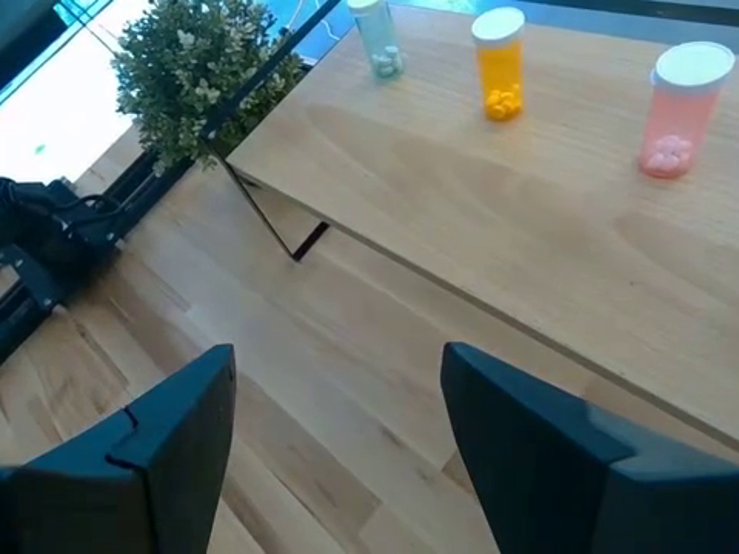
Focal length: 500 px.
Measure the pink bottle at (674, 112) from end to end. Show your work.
Physical size ≈ 6.5 cm
Endpoints: (650, 174), (703, 42)
Size in the image = sqrt((703 - 650)^2 + (174 - 42)^2) = 142 px
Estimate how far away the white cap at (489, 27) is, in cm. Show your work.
Physical size ≈ 2.6 cm
Endpoints: (471, 27), (522, 27)
Size in the image = 522 - 471 = 51 px
Depth = focal length * physical size / size in the image = 500 * 2.6 / 51 = 25.5 cm
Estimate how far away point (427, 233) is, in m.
0.29
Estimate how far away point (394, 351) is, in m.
0.42
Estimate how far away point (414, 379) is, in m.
0.40
